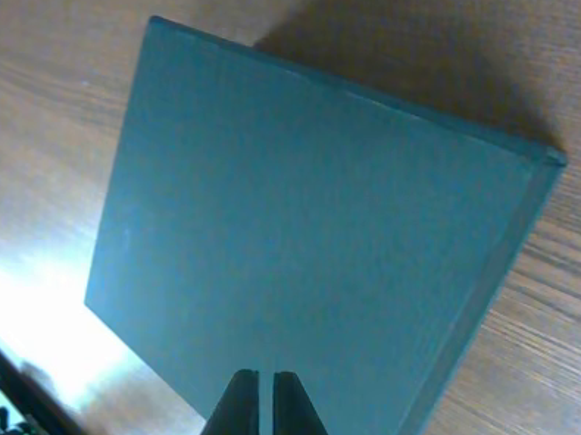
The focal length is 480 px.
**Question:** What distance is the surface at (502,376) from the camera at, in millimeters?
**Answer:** 243 mm or so.

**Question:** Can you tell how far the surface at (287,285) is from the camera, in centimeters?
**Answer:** 20.8 cm, roughly.

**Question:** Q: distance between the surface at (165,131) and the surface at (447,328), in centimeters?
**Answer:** Around 16.4 cm.

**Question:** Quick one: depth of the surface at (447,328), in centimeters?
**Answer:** Around 17.2 cm.

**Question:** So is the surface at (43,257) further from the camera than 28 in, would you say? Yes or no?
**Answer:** No.

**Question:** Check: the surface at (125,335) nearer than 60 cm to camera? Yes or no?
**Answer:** Yes.

